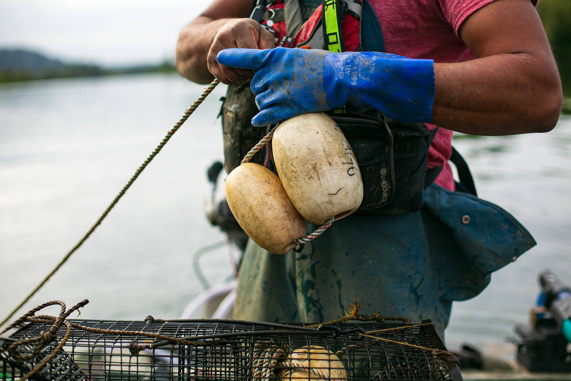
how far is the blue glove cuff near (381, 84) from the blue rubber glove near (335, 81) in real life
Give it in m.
About 0.06m.

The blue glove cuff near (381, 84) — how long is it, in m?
About 0.14m.

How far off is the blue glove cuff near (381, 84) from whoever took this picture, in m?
About 0.76m.

